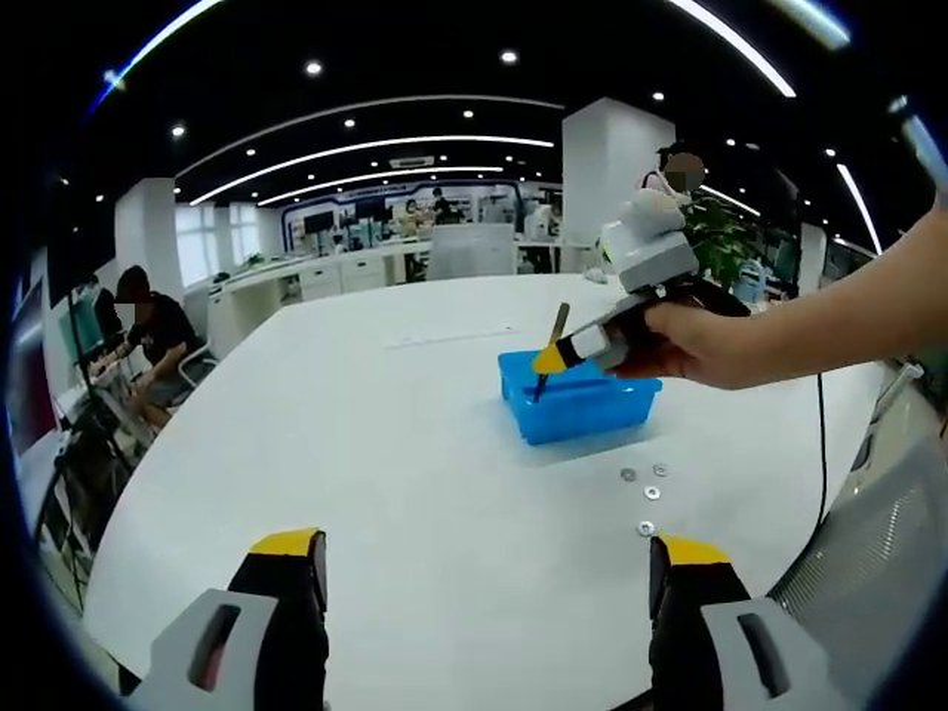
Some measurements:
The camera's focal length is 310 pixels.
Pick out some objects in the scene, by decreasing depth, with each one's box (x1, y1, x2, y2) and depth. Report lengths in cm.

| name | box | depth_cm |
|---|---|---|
| computer monitor | [356, 198, 387, 222] | 409.8 |
| computer monitor | [304, 212, 335, 234] | 368.2 |
| green potted plant | [684, 197, 766, 290] | 53.7 |
| blue plastic bin | [498, 351, 662, 444] | 29.9 |

